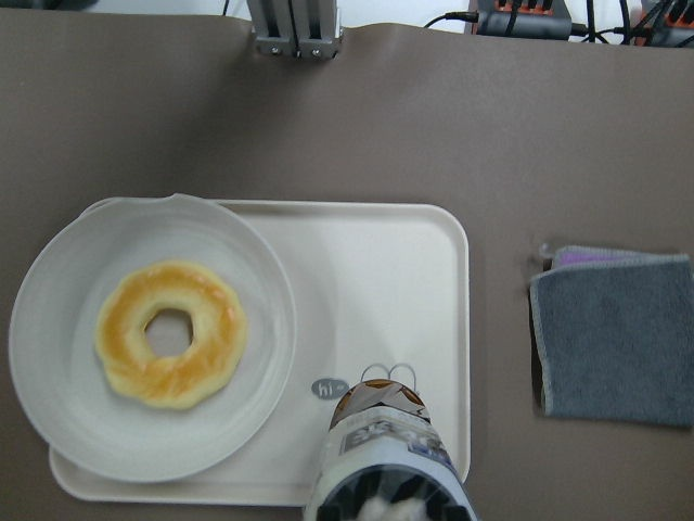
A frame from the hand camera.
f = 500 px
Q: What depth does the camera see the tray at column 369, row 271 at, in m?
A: 0.400 metres
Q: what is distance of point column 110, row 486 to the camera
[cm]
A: 37.8 centimetres
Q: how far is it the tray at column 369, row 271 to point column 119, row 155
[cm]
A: 22.7 centimetres
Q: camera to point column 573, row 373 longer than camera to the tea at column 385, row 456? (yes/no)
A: yes
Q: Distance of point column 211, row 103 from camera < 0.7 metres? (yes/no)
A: yes
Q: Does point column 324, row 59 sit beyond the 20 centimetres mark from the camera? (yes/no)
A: yes
